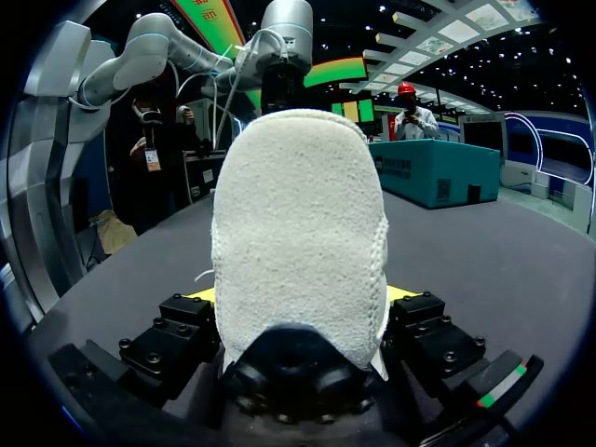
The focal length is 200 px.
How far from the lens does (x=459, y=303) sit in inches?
4.35

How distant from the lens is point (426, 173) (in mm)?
339

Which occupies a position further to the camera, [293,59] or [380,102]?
[380,102]

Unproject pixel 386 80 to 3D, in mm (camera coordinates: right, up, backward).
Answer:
(3208, 5067, -5730)

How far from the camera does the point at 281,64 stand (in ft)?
0.756

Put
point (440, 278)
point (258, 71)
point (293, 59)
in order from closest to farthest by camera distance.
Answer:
1. point (440, 278)
2. point (293, 59)
3. point (258, 71)

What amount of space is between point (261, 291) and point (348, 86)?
799.4cm

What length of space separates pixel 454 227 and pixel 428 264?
0.450ft

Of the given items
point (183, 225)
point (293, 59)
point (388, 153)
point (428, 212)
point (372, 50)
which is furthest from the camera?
point (372, 50)

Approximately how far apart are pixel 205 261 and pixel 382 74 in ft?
27.124

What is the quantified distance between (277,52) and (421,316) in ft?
1.101

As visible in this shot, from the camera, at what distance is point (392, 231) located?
26.8 centimetres

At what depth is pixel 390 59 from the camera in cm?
488.0

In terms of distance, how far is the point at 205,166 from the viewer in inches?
83.48

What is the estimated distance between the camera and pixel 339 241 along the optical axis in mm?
49

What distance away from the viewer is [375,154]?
22.74 inches

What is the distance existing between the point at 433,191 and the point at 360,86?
25.111ft

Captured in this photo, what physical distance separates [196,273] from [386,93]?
25.829 feet

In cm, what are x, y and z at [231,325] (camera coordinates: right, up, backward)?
(-2.2, -3.4, -5.1)

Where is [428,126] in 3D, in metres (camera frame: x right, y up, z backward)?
(1.280, 0.890, -1.554)

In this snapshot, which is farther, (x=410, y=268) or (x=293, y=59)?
(x=293, y=59)

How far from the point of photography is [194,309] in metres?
0.067
